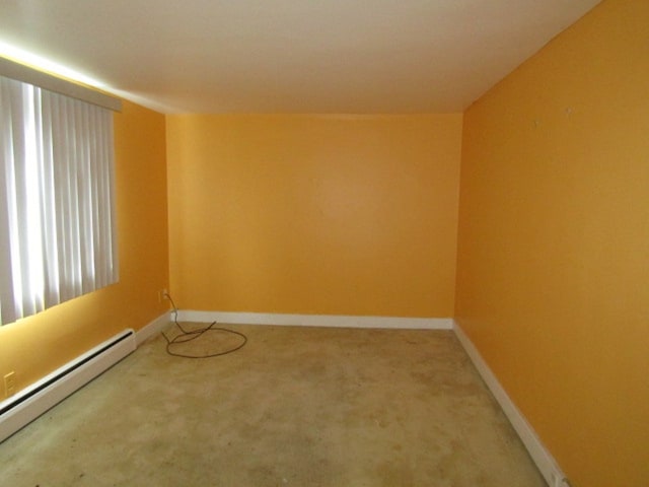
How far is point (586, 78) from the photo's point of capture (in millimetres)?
1594

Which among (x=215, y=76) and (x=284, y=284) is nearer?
(x=215, y=76)

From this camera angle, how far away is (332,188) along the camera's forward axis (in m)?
3.90

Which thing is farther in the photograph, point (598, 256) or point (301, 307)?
point (301, 307)

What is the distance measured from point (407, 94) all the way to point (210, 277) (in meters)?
2.72

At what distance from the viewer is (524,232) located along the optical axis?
2.17m

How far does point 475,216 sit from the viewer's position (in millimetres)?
3217

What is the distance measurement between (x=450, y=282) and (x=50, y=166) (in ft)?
11.7

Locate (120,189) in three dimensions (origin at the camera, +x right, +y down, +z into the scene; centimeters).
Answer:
(-176, -47, 316)

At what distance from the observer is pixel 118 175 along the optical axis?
3.12m

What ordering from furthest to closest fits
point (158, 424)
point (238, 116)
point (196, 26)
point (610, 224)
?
point (238, 116) > point (158, 424) > point (196, 26) > point (610, 224)

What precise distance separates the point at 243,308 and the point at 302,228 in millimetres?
1111

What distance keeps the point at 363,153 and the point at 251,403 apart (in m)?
2.57

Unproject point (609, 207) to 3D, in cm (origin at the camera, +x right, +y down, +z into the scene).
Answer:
(111, -14, 143)

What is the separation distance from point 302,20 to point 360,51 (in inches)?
18.8

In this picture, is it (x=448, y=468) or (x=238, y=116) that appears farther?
(x=238, y=116)

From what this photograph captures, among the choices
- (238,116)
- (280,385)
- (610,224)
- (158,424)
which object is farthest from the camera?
(238,116)

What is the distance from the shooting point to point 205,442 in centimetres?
211

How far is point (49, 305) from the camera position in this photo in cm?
232

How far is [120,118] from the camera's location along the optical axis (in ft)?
10.2

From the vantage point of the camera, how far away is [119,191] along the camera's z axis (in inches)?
124

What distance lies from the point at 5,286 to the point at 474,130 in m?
3.57

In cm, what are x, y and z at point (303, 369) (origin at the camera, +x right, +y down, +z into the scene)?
(-17, 104, 303)
